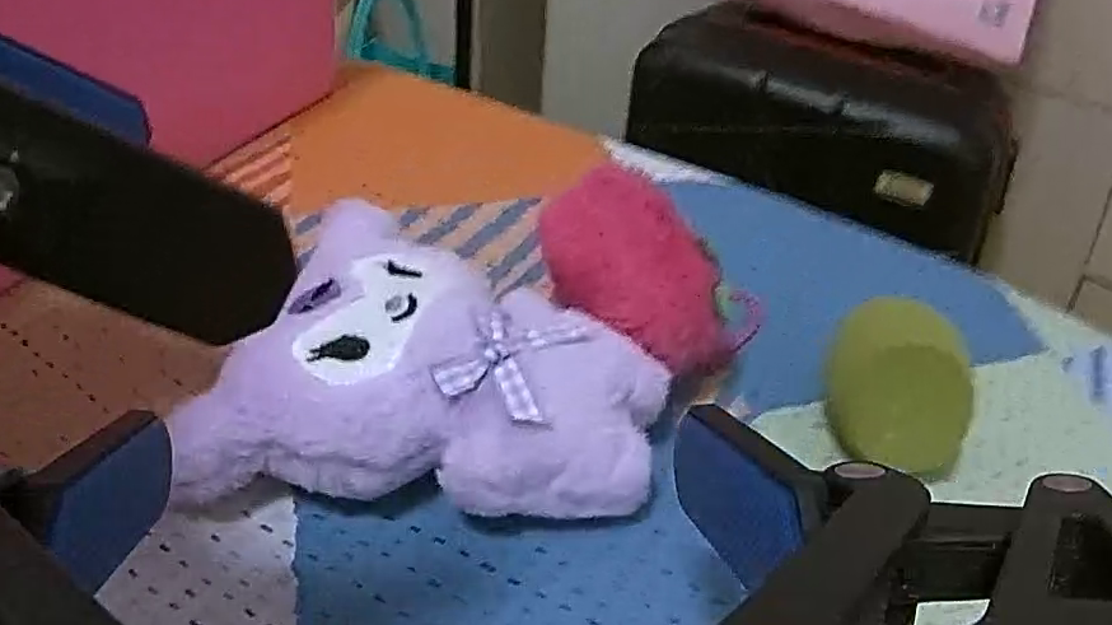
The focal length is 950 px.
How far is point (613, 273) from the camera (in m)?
0.230
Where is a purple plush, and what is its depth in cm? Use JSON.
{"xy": [388, 369], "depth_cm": 20.9}
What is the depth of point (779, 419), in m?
0.241
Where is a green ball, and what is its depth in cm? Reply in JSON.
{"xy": [897, 374], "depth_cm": 21.3}
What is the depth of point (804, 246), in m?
0.315
